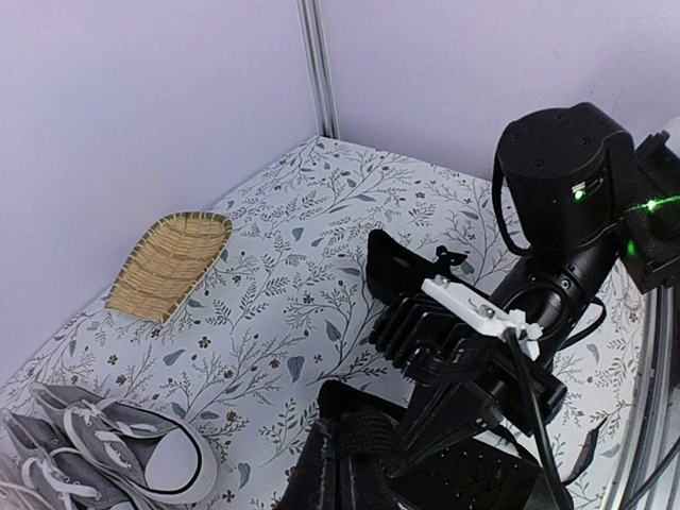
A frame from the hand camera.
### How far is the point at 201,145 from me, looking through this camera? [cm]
approximately 58.1 cm

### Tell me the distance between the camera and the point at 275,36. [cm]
approximately 60.9 cm

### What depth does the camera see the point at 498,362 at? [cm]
approximately 16.5 cm

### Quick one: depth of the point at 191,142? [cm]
approximately 56.6 cm

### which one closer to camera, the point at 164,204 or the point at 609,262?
the point at 609,262

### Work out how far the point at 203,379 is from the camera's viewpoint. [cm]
approximately 38.2 cm

